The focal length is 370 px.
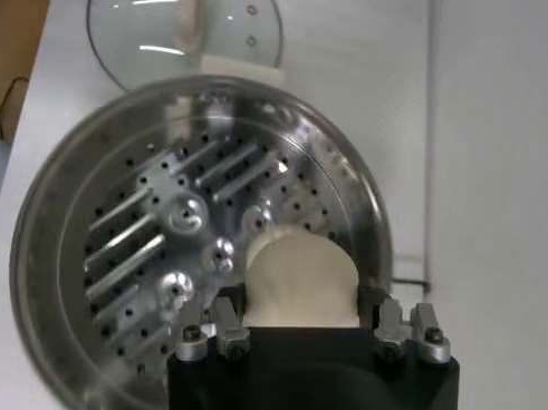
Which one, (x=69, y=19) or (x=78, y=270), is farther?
(x=69, y=19)

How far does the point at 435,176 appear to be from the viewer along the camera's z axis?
0.578 metres

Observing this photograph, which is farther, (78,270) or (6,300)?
(6,300)

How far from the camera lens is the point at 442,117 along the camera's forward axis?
587 millimetres

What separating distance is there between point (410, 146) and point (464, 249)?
0.188 meters

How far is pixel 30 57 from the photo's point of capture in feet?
3.978

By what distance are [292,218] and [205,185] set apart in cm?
9.3

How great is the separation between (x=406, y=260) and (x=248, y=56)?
39.3cm

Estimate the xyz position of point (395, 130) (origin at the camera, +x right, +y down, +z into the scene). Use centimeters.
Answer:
(19.6, -11.9, 59.1)

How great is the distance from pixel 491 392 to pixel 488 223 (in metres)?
0.196

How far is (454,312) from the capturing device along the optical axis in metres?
0.485

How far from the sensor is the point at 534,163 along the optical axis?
15.68 inches

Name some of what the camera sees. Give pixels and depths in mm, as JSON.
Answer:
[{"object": "held bun", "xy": [299, 281], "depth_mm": 214}]

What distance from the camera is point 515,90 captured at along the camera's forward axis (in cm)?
44.1

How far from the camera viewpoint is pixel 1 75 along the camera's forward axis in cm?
118.6

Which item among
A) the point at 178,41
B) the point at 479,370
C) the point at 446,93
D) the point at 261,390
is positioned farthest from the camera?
the point at 446,93

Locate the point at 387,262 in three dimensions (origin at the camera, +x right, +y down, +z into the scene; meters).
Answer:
(0.099, 0.050, 0.318)

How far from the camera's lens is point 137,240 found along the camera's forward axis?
348 mm
